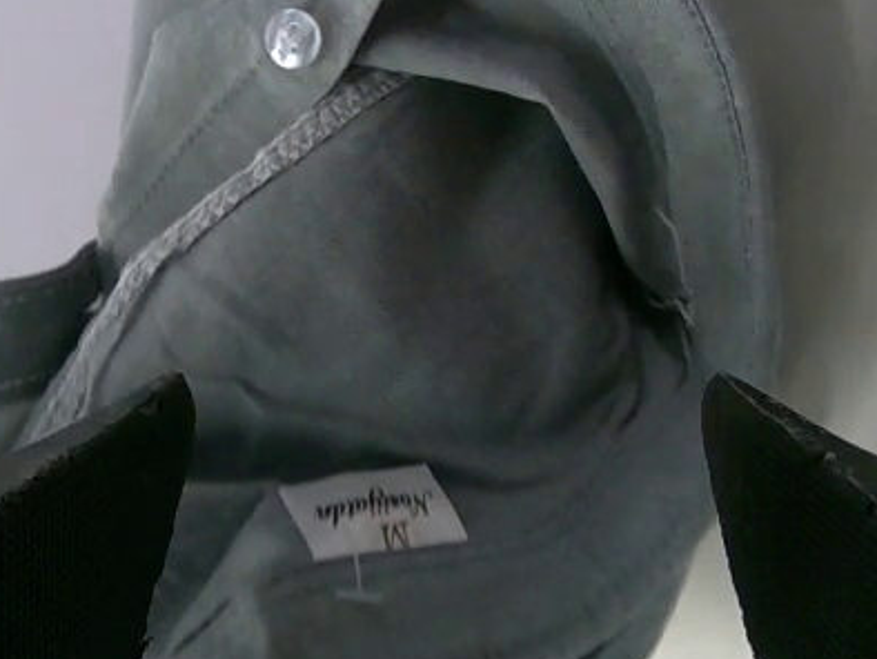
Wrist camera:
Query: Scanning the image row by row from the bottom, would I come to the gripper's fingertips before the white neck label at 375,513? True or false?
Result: False.
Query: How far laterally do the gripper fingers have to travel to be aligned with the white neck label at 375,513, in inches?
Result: left: 0.5
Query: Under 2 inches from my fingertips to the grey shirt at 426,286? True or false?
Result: True.
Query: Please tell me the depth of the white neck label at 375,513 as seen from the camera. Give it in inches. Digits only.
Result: 6.2
